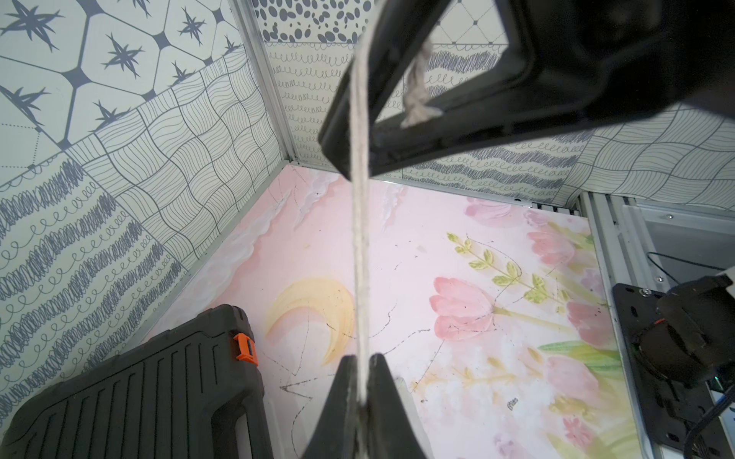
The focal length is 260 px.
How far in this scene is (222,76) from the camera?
52.8 cm

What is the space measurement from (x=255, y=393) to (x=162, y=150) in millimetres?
400

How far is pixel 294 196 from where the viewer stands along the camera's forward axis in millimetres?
634

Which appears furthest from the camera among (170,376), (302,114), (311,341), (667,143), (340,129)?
(302,114)

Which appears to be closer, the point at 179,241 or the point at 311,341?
the point at 311,341

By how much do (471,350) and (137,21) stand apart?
26.41 inches

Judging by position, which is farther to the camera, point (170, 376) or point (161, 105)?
point (161, 105)

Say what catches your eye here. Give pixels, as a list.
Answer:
- cord (360, 258)

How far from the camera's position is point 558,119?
2.47 inches

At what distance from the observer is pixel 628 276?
1.395ft

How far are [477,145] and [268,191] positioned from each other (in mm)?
644

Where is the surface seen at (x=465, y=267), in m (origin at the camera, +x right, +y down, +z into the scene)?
(0.186, 0.075, 0.467)

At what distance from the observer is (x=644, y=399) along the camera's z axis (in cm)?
32.0

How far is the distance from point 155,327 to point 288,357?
252 millimetres

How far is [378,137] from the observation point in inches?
2.97

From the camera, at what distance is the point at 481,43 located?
1.424ft

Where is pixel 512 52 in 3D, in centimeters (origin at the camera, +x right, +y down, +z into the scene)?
(4.4, -4.8, 7.6)

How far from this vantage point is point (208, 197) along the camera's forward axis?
548 mm
